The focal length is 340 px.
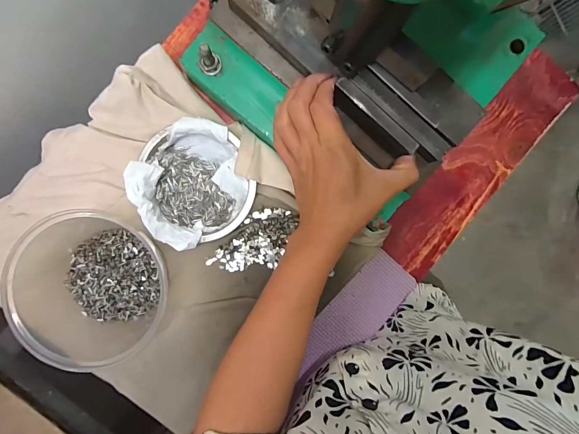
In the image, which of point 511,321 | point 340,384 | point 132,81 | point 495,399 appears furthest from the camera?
point 511,321

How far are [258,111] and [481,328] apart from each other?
29.5 cm

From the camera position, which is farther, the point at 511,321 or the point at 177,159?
the point at 511,321

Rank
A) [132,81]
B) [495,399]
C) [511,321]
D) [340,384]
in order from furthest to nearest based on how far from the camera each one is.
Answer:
1. [511,321]
2. [132,81]
3. [340,384]
4. [495,399]

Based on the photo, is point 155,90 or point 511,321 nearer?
point 155,90

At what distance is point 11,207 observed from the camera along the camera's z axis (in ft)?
1.184

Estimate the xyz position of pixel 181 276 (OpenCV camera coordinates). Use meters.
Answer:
(-0.123, 0.067, 0.374)

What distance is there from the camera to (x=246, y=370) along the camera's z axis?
0.902 ft

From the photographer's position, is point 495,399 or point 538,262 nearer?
point 495,399

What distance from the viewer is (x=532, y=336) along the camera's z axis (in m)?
1.208

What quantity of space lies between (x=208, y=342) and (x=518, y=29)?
1.485ft

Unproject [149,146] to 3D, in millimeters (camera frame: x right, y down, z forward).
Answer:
(-145, -73, 340)

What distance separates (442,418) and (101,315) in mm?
332

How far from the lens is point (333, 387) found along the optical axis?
29.4cm

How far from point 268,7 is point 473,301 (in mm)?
1210

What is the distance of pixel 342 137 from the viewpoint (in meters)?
0.266

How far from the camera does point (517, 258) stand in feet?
3.992

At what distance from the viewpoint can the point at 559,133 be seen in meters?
1.162

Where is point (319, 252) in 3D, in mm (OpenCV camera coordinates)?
(24, 29, 280)

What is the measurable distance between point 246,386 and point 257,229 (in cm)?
15.8

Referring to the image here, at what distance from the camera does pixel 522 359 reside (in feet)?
0.941

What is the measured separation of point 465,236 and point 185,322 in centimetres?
109.2

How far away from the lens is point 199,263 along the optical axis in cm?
37.1
